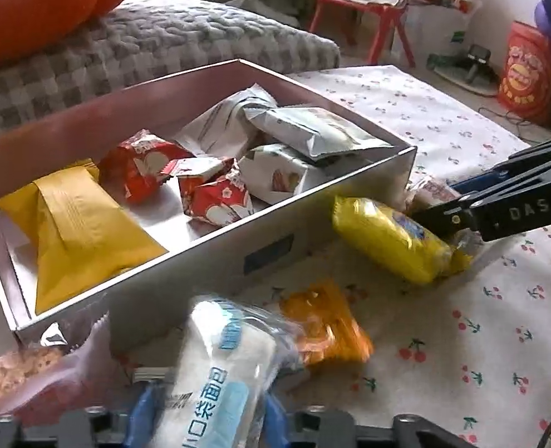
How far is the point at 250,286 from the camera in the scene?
0.216 meters

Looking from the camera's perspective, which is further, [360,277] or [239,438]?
[360,277]

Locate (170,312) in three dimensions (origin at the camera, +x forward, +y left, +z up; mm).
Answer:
(187, 49, -41)

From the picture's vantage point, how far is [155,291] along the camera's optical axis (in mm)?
172

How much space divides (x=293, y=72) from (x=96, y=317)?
40.5 cm

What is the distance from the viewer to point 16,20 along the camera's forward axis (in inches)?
11.06

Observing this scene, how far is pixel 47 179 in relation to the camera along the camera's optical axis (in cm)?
21.1

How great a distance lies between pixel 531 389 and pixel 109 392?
216 mm

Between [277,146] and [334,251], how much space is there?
74 millimetres

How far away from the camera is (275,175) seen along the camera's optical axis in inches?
10.03

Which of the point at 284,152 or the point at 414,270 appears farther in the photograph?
the point at 284,152

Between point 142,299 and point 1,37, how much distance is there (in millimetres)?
292

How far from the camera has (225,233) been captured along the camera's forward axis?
0.182 metres

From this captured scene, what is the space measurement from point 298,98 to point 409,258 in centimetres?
18.7

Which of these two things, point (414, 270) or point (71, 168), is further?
point (71, 168)

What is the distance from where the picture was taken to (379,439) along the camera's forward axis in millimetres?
87

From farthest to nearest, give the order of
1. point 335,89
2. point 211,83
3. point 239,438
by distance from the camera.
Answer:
point 335,89 > point 211,83 > point 239,438

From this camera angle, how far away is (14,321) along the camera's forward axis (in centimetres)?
13.7

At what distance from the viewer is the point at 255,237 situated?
0.197 meters

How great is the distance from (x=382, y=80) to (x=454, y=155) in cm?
17.5

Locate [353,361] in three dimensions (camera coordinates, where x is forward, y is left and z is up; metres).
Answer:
(0.186, -0.038, -0.063)

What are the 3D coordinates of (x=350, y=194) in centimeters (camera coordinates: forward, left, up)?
(23.2, -4.3, 1.7)

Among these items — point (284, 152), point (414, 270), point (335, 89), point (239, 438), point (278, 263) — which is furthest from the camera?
point (335, 89)
